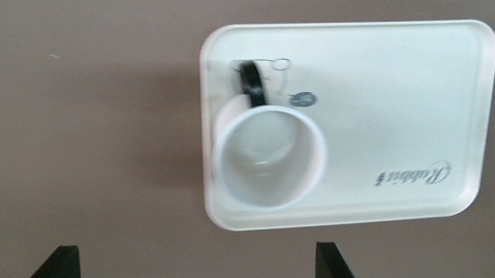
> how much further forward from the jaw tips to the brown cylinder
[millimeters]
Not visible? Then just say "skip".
skip
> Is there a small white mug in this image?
Yes.
